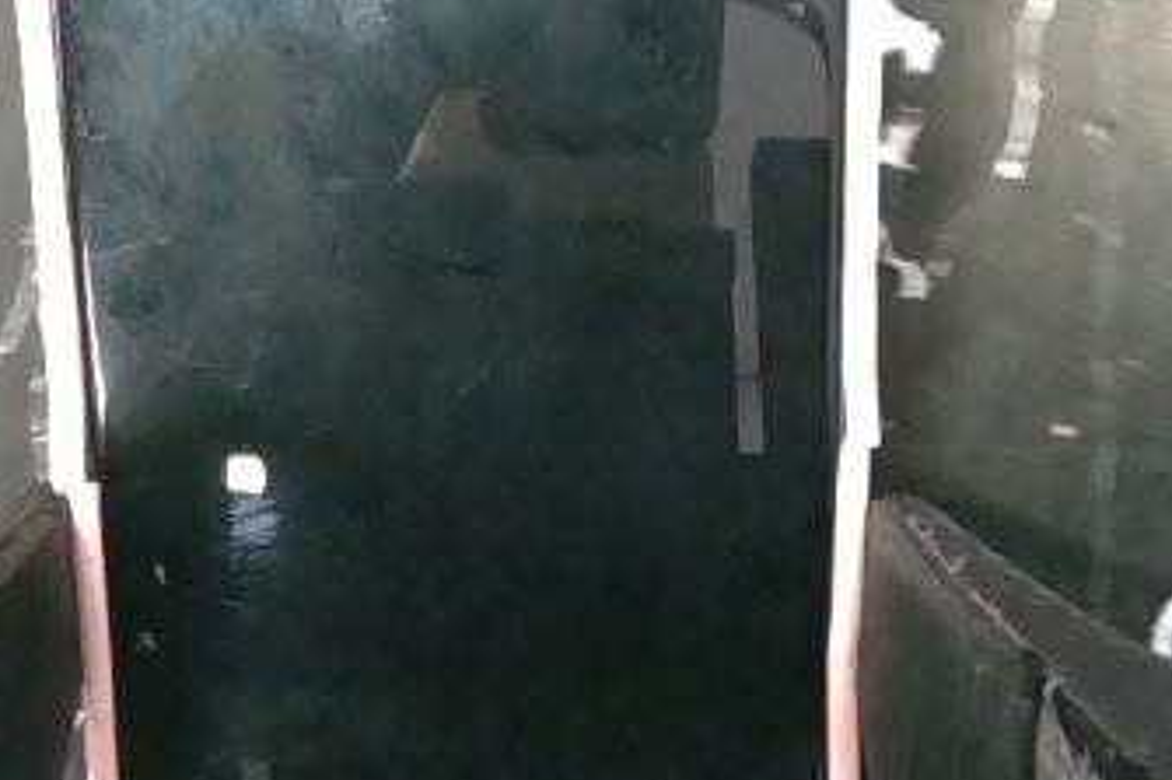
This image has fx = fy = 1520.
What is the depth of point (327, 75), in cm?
13.3
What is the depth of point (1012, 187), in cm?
16.5
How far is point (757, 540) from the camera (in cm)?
14.0
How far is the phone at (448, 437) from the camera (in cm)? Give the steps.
Physical size ≈ 7.6 cm
Endpoints: (47, 437), (876, 437)
Size in the image = 876 − 47 = 829 px
Distance = focal length × physical size / size in the image = 1520 × 7.6 / 829 = 13.9 cm
